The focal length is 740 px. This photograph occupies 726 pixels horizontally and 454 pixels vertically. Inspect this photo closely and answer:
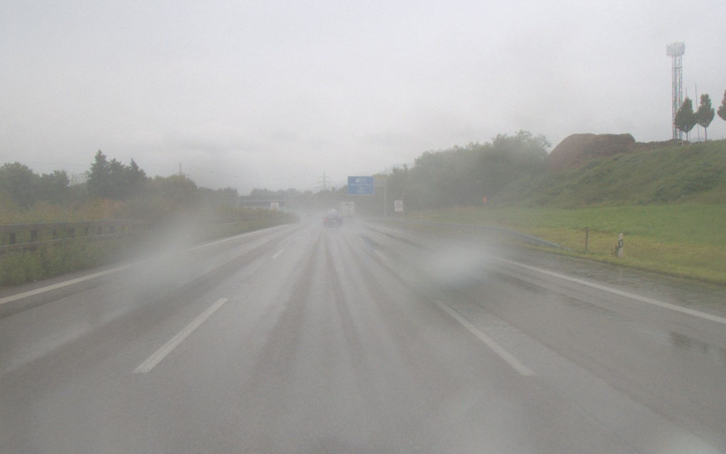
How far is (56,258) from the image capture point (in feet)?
56.5

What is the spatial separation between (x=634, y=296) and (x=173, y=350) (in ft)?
31.0

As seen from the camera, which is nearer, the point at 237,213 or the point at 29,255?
the point at 29,255

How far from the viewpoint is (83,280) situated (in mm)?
16035

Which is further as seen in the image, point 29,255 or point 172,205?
point 172,205

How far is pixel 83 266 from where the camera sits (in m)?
18.7

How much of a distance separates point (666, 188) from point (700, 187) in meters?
3.35

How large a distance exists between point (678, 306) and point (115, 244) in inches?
620

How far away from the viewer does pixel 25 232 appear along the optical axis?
16.6 m

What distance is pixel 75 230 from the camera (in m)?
20.9

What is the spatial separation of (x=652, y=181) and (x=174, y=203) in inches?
2140

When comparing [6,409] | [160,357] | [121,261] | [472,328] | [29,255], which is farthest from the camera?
[121,261]

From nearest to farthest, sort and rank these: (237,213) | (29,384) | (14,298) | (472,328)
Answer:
(29,384)
(472,328)
(14,298)
(237,213)

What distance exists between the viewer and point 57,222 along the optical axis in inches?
787

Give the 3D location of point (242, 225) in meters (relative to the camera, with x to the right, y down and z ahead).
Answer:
(-9.23, -0.12, 56.35)

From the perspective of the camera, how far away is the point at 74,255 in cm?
1854

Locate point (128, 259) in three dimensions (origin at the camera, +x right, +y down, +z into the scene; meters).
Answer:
(-7.33, 0.95, 22.92)

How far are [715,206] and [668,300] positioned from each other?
4140cm

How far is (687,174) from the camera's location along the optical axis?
63735 millimetres

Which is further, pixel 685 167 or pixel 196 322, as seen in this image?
pixel 685 167

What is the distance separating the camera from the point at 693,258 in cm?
2490

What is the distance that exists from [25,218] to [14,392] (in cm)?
1373

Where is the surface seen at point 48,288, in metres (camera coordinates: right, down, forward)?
(-6.19, 1.14, 14.42)
